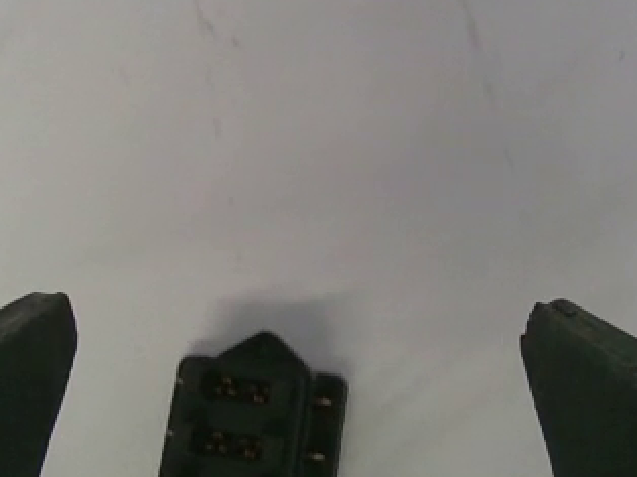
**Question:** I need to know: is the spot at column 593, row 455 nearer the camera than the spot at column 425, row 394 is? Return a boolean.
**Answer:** true

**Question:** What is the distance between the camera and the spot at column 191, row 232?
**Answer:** 268 mm

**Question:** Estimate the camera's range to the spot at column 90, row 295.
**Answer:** 268 mm

